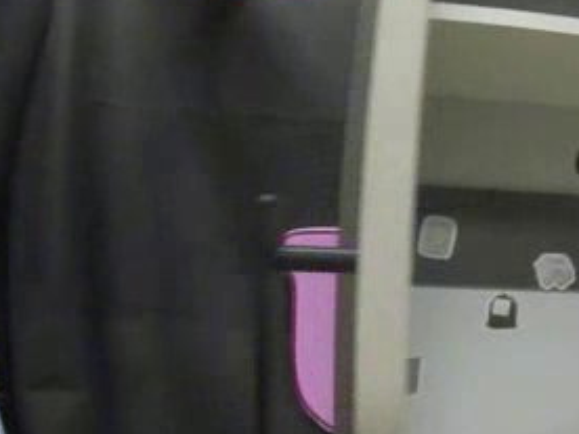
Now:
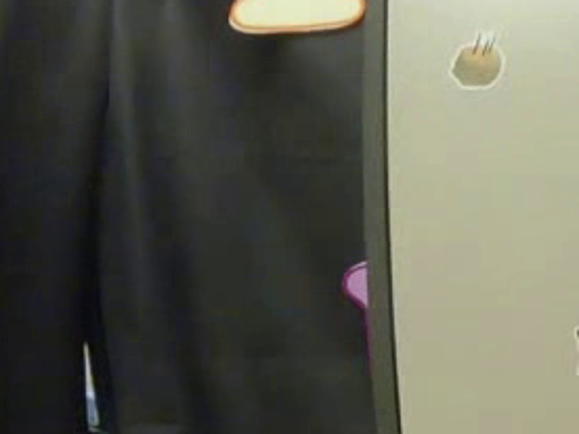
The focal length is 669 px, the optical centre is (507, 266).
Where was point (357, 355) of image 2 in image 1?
[276, 330]
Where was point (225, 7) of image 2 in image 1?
out of view
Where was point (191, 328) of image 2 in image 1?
[100, 289]
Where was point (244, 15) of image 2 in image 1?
out of view
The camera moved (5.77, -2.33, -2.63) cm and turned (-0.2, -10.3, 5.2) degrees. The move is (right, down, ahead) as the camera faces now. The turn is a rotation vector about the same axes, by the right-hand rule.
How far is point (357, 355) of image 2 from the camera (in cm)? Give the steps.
In image 1: (276, 330)
Lens distortion: too large to triangulate
Estimated depth ≈ 80.3 cm
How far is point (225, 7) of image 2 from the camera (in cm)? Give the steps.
In image 1: out of view, so can't triangulate
Estimated depth ≈ 74.9 cm
